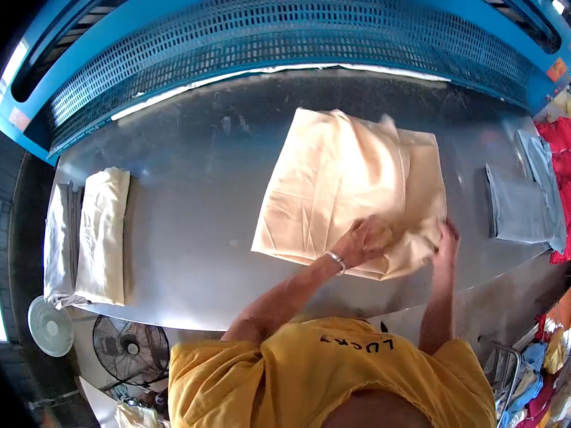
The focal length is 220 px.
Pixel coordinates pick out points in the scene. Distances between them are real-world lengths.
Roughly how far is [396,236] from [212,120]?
656 mm

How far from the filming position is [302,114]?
561 mm

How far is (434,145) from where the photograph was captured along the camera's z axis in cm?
56.1

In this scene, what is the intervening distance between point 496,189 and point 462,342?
0.62m

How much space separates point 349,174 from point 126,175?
0.72 metres

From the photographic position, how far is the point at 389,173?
477 mm

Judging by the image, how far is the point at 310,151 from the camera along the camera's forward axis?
0.51 m

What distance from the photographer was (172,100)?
2.327 feet

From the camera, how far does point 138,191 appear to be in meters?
0.61

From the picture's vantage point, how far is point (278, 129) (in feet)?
2.05

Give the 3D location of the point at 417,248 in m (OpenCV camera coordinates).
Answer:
(0.286, 0.076, 0.414)

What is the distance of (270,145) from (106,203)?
1.886 feet

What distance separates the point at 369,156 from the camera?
1.595 ft

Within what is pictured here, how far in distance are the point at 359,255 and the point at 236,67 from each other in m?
0.73

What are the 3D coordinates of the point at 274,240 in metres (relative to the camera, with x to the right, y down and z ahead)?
(-0.026, 0.062, 0.508)

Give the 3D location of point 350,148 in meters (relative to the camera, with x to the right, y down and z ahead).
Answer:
(0.150, -0.154, 0.481)

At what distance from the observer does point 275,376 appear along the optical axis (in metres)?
0.19

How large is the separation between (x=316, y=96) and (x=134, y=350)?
164.8cm
